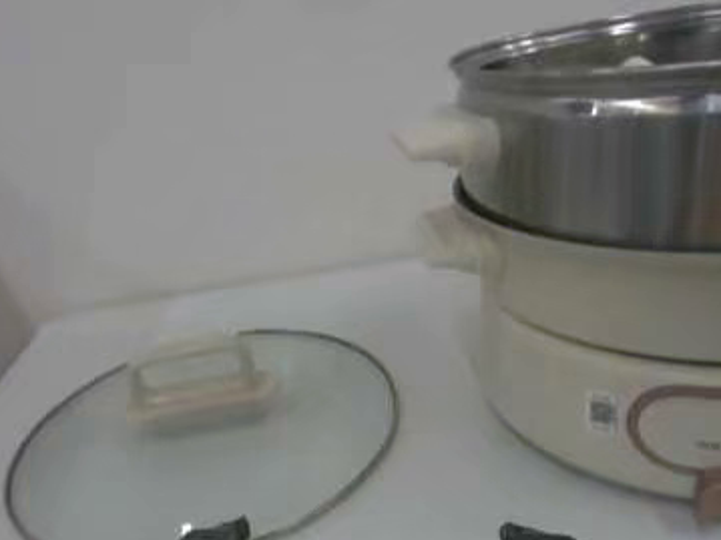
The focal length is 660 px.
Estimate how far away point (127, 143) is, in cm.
64.3
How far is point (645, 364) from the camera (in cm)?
31.5
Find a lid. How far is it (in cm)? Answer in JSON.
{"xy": [237, 426], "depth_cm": 47.4}
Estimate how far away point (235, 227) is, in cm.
69.4
